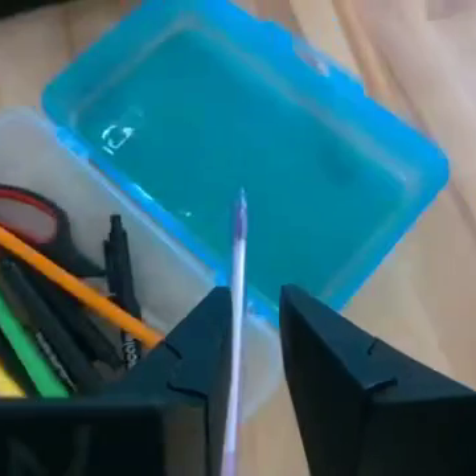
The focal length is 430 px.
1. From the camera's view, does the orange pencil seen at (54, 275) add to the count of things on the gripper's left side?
yes
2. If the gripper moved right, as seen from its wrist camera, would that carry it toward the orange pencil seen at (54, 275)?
no
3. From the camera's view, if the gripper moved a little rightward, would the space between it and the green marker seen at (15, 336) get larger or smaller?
larger
